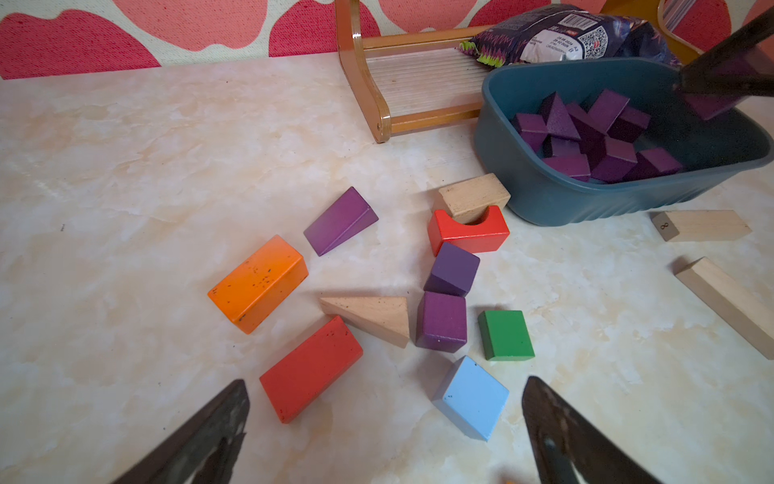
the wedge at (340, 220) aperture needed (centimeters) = 3.2
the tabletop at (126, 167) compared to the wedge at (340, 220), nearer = wedge
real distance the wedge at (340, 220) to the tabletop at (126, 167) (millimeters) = 226
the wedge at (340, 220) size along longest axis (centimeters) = 5.9
